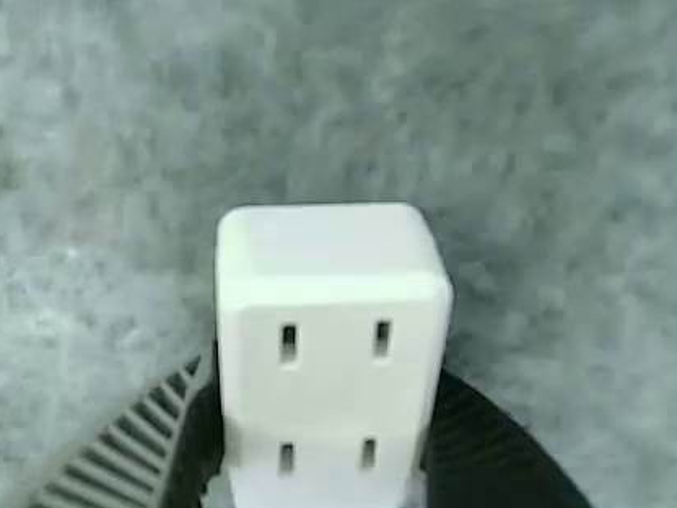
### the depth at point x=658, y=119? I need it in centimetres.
Depth: 9.5 cm.

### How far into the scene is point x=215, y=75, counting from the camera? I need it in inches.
Somewhere near 3.6 in.

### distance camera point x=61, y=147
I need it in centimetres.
9.6 cm, roughly.

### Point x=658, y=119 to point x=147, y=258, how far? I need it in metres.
They're about 0.070 m apart.

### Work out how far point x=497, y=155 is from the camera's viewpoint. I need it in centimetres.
9.8 cm.

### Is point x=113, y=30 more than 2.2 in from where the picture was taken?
yep

